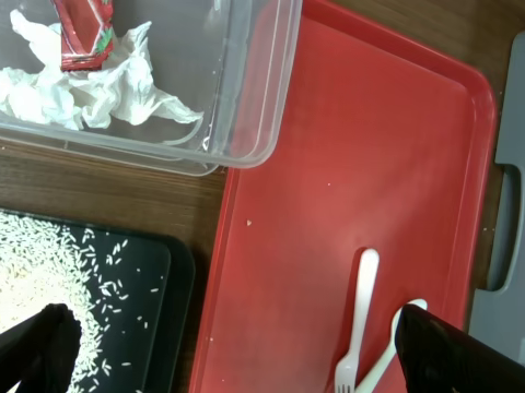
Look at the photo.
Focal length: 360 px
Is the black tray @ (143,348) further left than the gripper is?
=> Yes
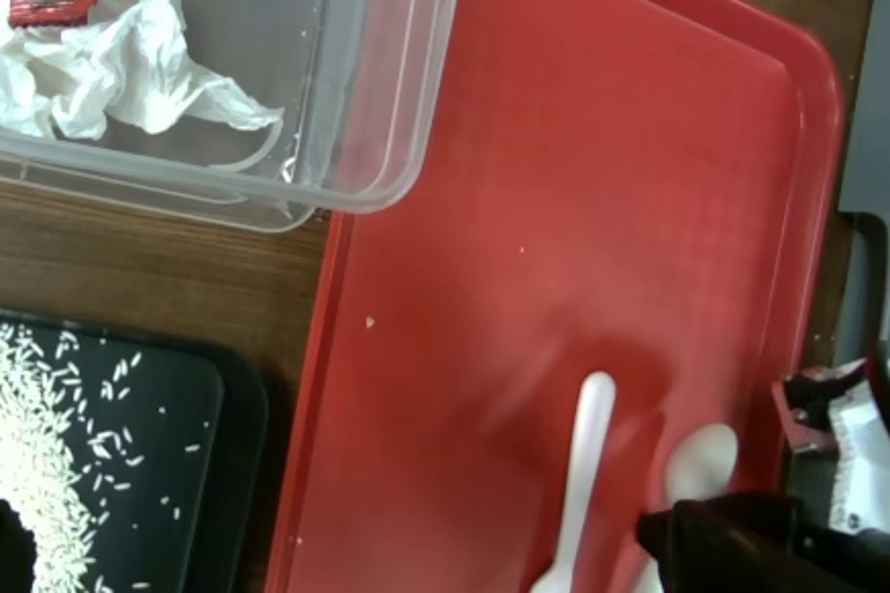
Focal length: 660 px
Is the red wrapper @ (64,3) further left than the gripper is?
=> Yes
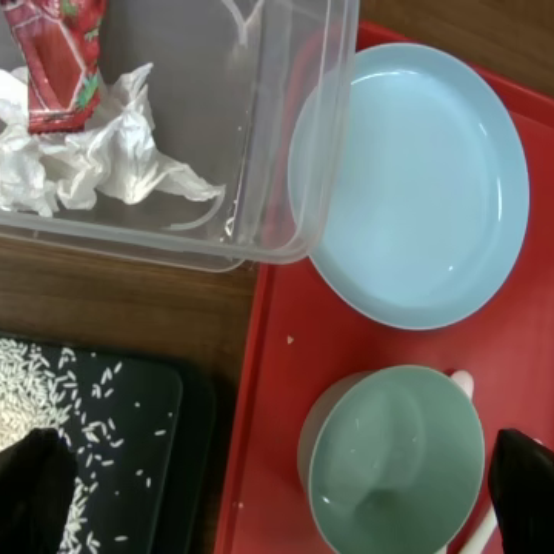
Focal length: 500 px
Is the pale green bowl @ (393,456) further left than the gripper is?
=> No
